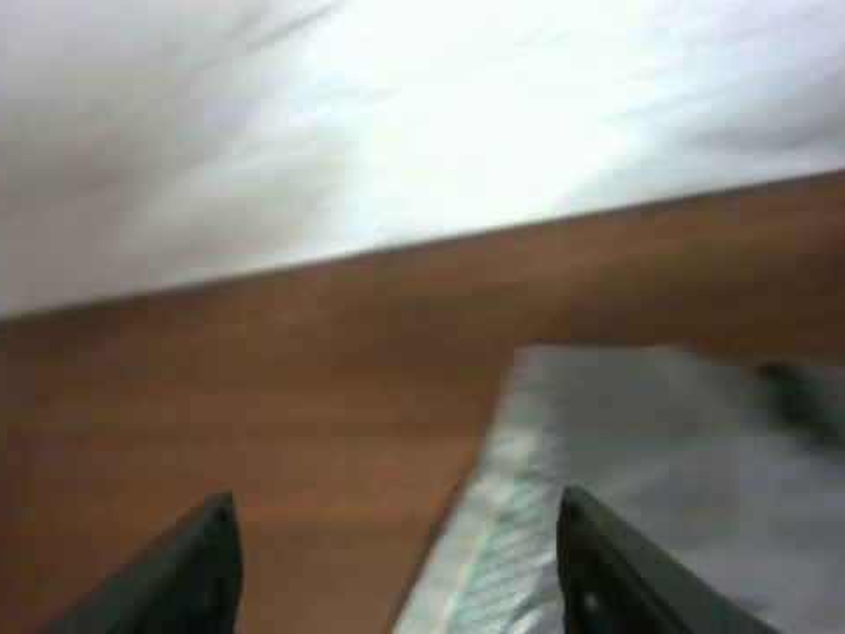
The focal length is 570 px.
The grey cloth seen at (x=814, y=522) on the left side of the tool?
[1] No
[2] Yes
1
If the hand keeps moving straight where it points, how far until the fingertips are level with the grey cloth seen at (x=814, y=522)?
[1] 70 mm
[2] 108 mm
2
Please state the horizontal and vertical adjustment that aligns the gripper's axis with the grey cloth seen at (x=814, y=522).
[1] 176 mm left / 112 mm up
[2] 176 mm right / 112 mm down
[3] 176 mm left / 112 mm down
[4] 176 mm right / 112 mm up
2
